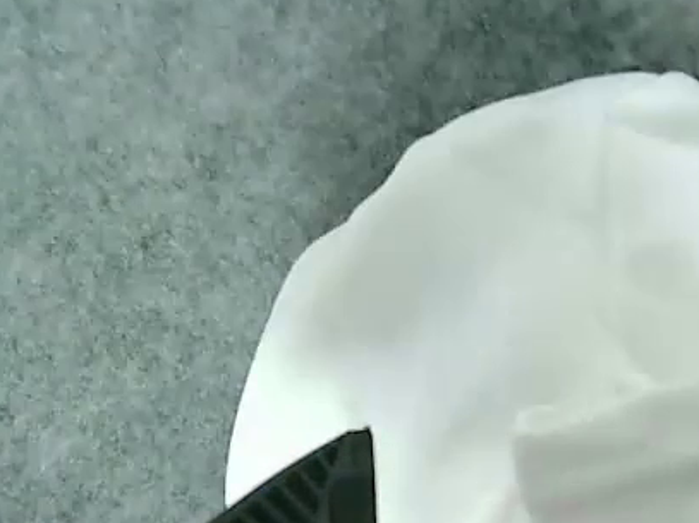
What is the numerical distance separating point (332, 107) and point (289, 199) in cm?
3.0

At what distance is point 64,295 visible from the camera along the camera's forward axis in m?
0.250

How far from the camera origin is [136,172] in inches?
9.67

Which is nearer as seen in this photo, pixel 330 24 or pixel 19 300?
pixel 330 24

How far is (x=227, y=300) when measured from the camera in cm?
23.8

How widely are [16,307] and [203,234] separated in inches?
2.59

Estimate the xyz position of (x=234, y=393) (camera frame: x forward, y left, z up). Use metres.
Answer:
(0.236, 0.035, -0.040)

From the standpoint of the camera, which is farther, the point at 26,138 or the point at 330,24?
the point at 26,138

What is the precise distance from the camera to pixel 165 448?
0.241 metres

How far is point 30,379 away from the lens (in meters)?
0.252

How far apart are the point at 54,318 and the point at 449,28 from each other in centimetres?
14.9

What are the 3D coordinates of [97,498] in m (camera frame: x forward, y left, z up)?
(0.247, 0.079, -0.074)

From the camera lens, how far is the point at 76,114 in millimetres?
250

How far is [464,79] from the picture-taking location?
8.78 inches

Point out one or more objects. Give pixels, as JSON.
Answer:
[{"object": "lumpy white shirt", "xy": [612, 287]}]

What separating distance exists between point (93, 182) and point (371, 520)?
16.5 centimetres

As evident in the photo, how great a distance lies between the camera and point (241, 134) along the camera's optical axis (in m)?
0.238
